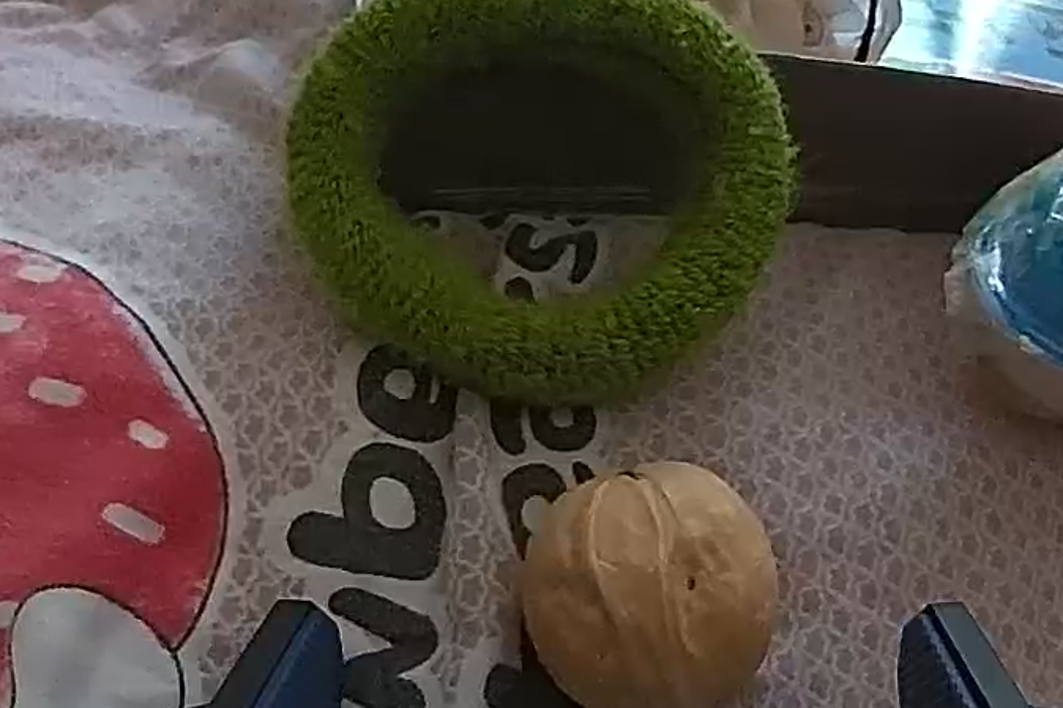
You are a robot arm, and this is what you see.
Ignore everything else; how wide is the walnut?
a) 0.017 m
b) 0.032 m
b) 0.032 m
